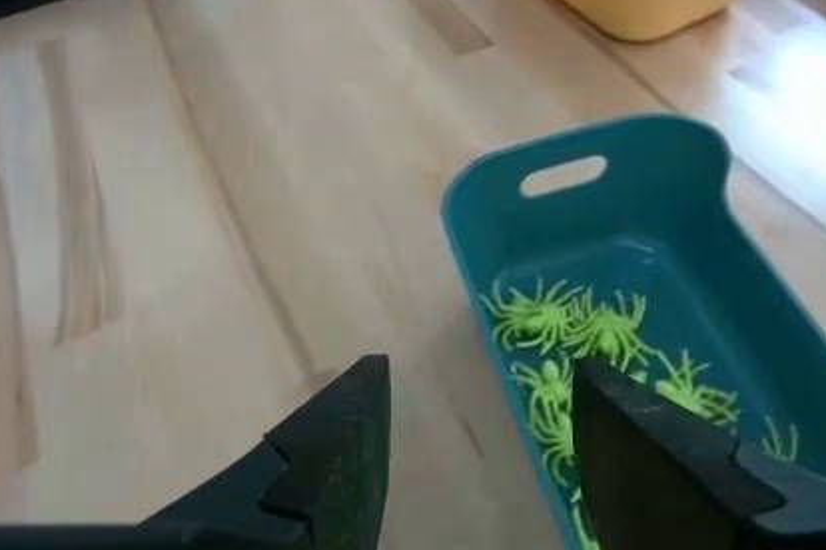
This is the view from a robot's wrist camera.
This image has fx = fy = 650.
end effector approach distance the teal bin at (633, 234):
0.155 meters
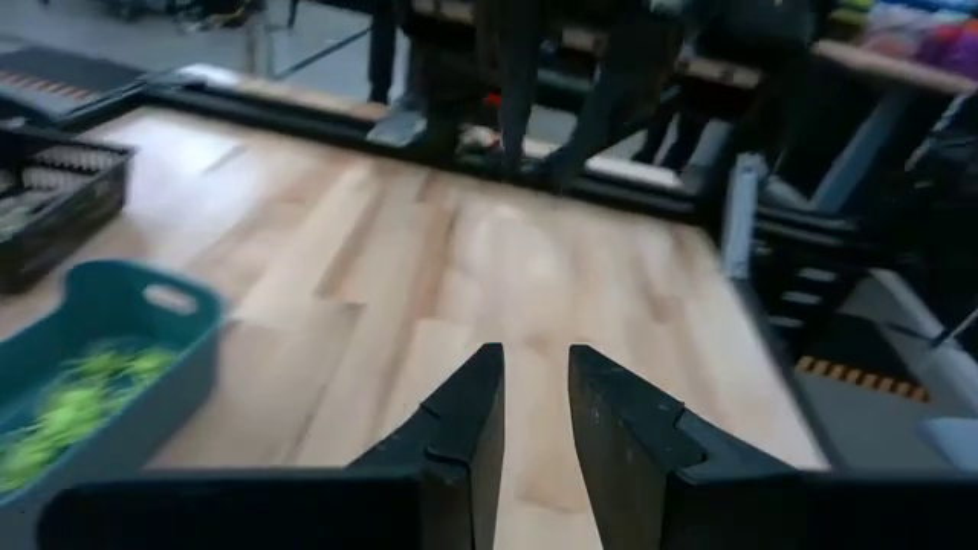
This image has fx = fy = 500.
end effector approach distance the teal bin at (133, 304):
0.186 meters
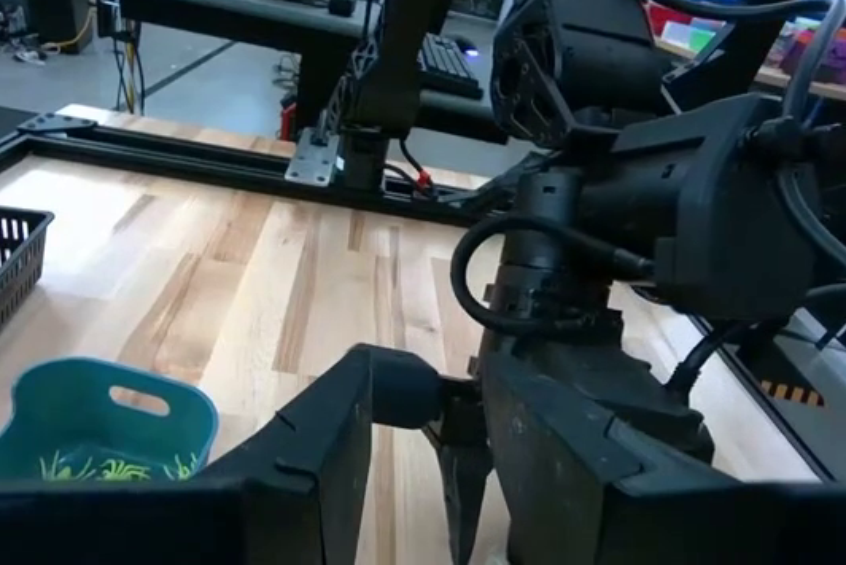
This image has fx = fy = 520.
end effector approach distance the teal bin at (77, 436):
0.132 meters
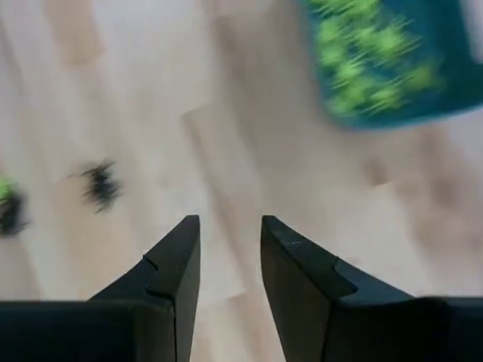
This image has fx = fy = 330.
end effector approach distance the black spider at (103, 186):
0.169 meters
